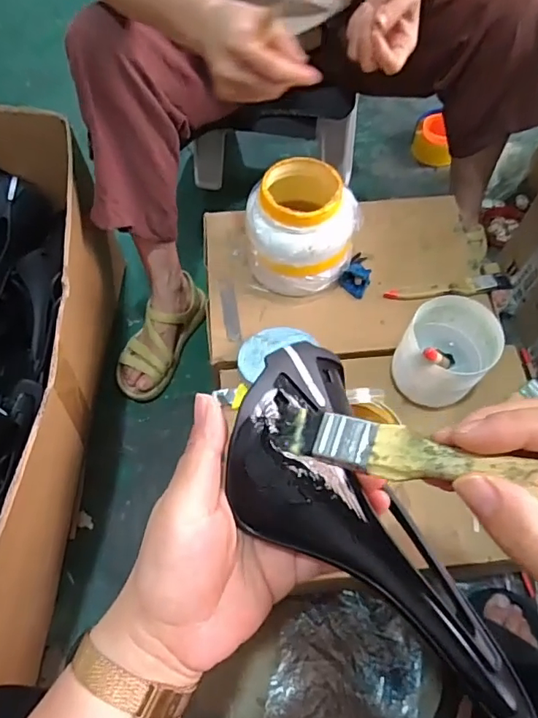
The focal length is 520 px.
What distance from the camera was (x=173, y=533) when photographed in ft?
0.77

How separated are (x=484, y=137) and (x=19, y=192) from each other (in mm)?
702

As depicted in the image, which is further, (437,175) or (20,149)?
(437,175)

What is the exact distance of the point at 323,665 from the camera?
2.225 feet

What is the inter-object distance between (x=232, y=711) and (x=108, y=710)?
52.4 centimetres

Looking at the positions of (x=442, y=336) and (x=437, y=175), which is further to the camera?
(x=437, y=175)

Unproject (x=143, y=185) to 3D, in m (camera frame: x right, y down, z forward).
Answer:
(-0.169, -0.234, 0.694)

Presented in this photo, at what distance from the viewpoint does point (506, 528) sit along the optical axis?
186 millimetres

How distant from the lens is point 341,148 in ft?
3.24

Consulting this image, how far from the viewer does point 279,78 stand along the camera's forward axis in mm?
466

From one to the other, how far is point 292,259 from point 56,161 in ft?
1.31

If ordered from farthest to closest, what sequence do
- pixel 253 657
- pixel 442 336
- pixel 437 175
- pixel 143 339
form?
1. pixel 437 175
2. pixel 143 339
3. pixel 253 657
4. pixel 442 336

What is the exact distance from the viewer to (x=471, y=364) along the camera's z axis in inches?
23.71

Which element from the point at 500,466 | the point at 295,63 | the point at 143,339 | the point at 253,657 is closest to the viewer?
the point at 500,466

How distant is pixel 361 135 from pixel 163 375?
2.408 ft

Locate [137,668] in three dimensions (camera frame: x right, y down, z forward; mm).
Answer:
(-60, 142, 231)

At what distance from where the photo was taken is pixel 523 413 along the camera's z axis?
19.7cm

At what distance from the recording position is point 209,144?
1.00 m

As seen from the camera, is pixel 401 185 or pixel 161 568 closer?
pixel 161 568

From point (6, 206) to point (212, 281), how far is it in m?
0.37

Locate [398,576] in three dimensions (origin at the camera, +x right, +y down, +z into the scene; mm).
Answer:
(71, 119, 281)

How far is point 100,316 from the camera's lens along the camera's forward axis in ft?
2.69

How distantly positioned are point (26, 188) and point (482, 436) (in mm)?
814
